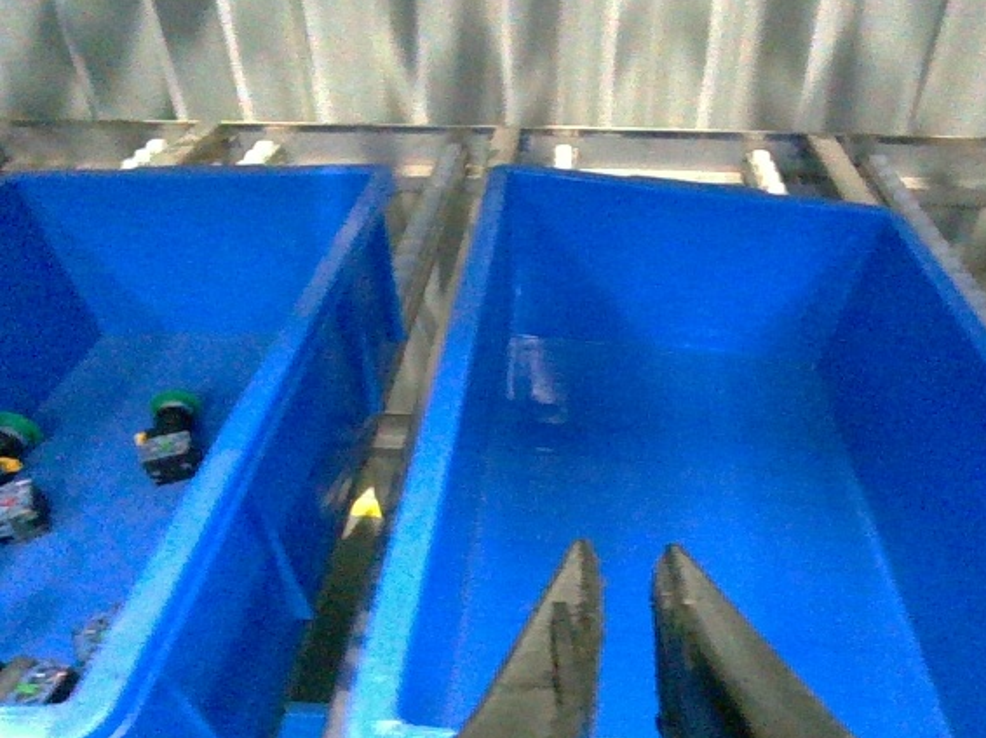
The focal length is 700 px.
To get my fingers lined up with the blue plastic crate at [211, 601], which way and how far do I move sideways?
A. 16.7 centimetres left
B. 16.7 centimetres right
A

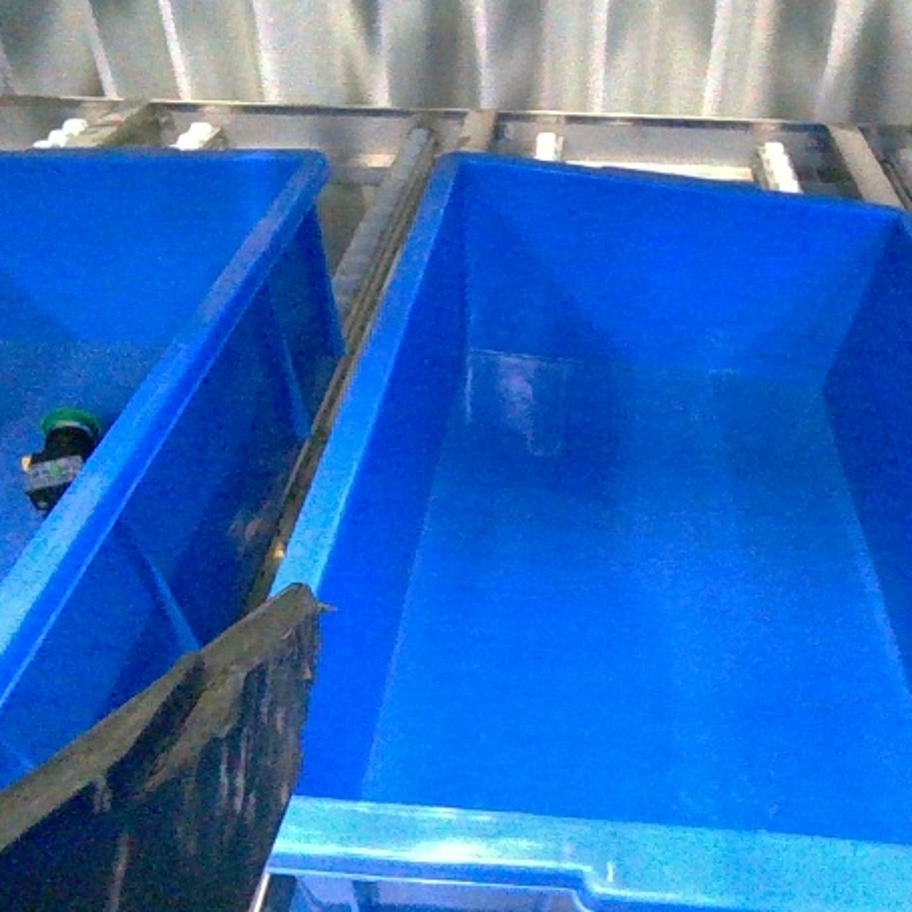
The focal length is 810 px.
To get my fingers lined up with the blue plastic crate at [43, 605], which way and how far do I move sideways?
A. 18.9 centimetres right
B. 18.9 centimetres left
B

